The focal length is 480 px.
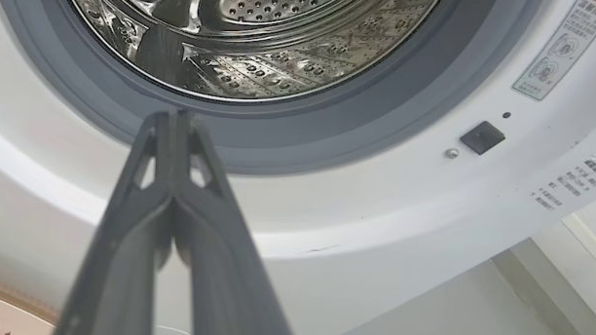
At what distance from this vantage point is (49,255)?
1.397ft

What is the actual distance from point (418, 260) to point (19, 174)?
1.108 feet

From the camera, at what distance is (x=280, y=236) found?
441 millimetres

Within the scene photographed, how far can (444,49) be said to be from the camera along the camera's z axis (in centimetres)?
34.9

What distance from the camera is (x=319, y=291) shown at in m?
0.47

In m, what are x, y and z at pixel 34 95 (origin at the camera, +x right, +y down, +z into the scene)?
(-0.196, -0.051, 0.328)

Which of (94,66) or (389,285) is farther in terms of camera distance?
(389,285)

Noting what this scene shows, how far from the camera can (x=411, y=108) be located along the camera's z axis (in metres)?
0.36

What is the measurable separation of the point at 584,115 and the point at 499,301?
1.20 metres

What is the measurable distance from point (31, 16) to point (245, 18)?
0.46 metres

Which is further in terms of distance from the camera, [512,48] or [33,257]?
[33,257]

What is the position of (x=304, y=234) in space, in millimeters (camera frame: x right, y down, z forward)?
(3, 57, 441)

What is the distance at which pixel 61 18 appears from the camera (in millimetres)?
326

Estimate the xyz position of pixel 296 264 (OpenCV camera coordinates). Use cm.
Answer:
(-0.4, 8.3, 44.4)

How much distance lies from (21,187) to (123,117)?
0.356 feet

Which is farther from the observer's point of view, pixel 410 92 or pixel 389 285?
pixel 389 285

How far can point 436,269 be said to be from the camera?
0.46 m

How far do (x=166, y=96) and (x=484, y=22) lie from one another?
0.798ft

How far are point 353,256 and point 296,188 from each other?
77 mm

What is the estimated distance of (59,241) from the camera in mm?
412

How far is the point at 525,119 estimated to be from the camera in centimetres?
37.7
